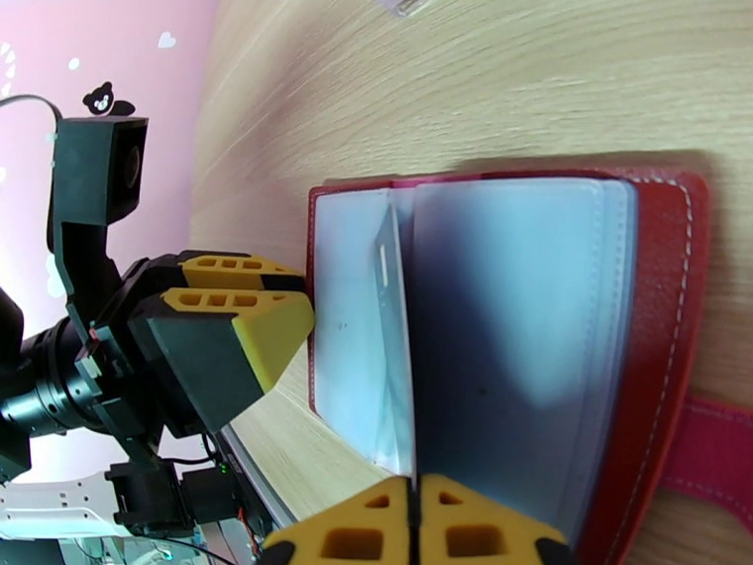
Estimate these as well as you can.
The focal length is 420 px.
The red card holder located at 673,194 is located 3 inches from the end effector's fingertips.
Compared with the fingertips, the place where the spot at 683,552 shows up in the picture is lower.
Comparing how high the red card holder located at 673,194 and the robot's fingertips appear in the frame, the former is higher.
